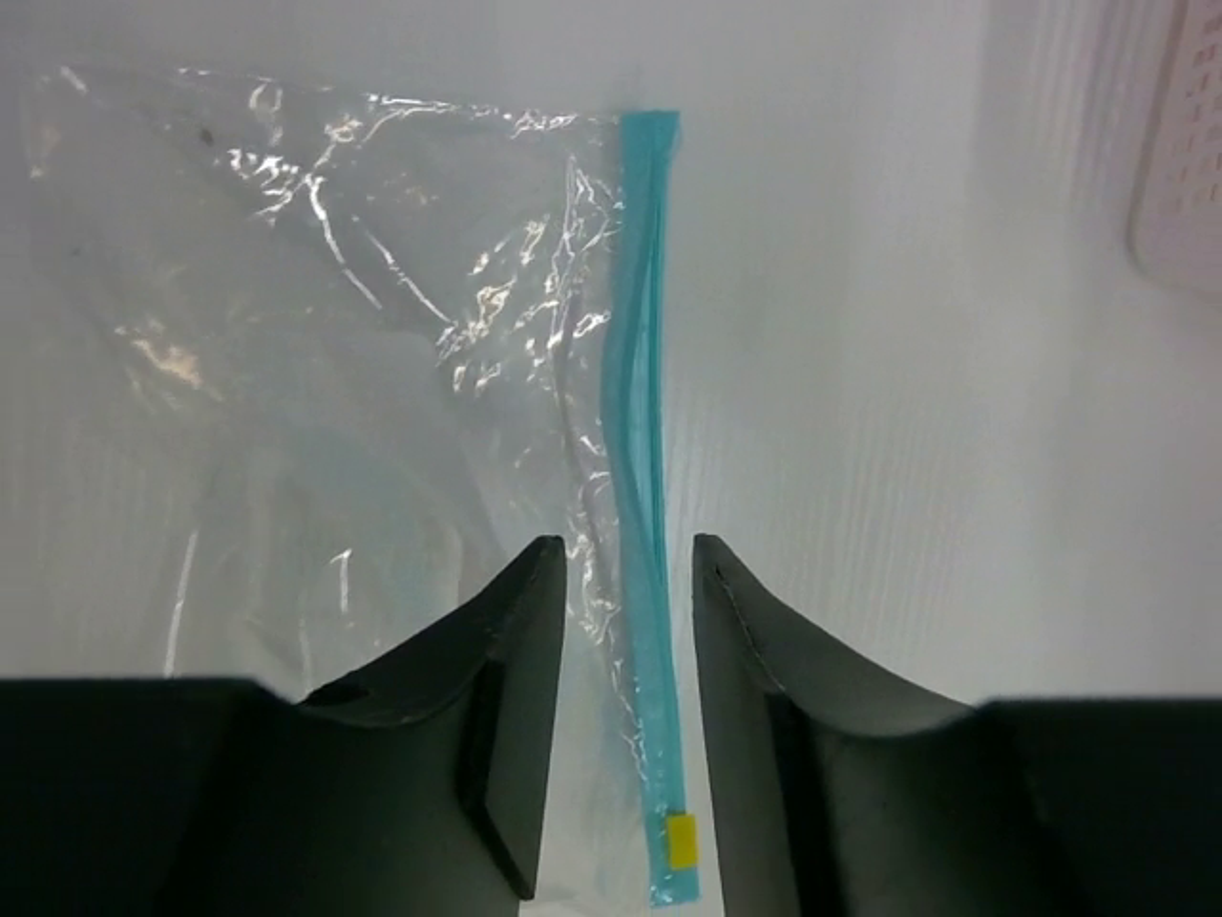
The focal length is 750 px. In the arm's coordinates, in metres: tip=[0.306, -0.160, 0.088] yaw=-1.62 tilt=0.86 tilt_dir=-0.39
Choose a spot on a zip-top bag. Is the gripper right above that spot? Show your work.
Zip-top bag: at (325, 344)
Spot straight below the gripper: (537, 507)
Gap right in the picture ≈ -0.056 m
Gap up in the picture ≈ 0.046 m
Picture right, in the arm's axes = (cos(yaw), sin(yaw)) = (cos(-1.62), sin(-1.62)) = (-0.049, -0.999)
Picture up, in the arm's axes = (-sin(yaw), cos(yaw)) = (0.999, -0.049)
Move = gap right × picture right + gap up × picture up = -0.056 × (-0.049, -0.999) + 0.046 × (0.999, -0.049) = (0.049, 0.054) m
Goal = tip + move = (0.306, -0.160) + (0.049, 0.054) = (0.355, -0.106) m
Distance to move = √(0.049² + 0.054²) = 0.073 m
Lined up (within 0.02 m)? 0.073 ≥ 0.02, so no
